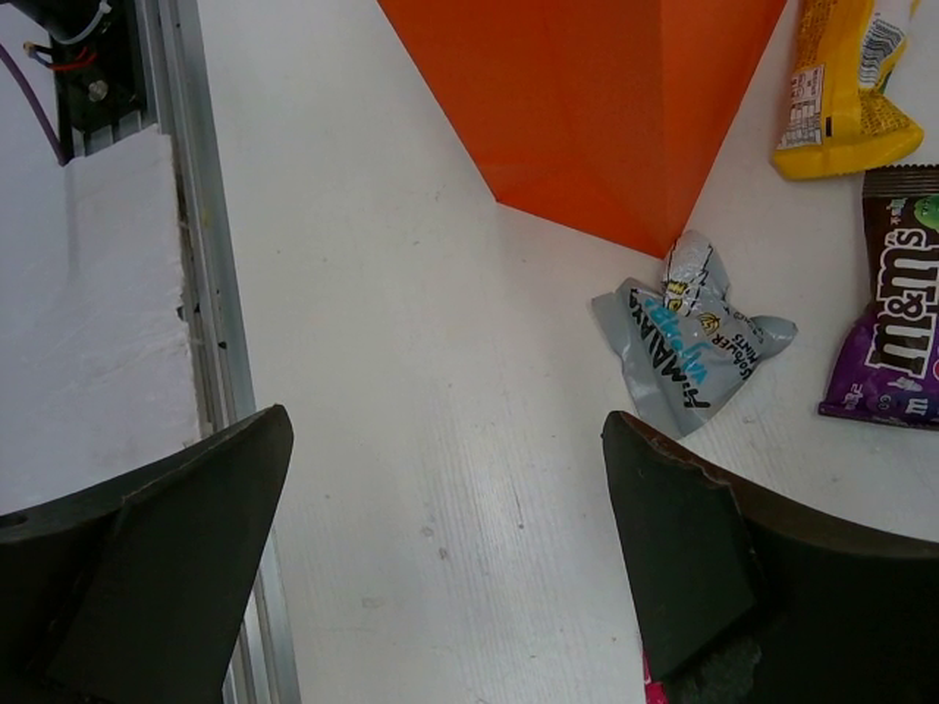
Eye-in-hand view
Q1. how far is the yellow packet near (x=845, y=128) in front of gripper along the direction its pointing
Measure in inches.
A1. Approx. 7.2 inches.

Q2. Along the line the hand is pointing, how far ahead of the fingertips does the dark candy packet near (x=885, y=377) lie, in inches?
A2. Around 3.2 inches to go.

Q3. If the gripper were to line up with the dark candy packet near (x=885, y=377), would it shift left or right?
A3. For the dark candy packet near (x=885, y=377), it's right.

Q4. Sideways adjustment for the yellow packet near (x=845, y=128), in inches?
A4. 7.4 inches to the right to line up with the yellow packet near (x=845, y=128).

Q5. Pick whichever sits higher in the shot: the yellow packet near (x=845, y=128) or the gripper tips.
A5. The yellow packet near (x=845, y=128) is higher in the shot.

